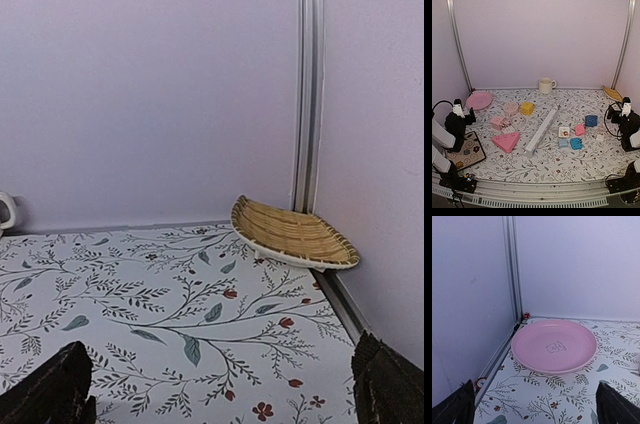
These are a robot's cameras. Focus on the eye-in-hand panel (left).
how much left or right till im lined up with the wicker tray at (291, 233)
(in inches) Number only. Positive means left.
-4
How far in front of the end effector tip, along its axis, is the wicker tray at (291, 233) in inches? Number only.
13
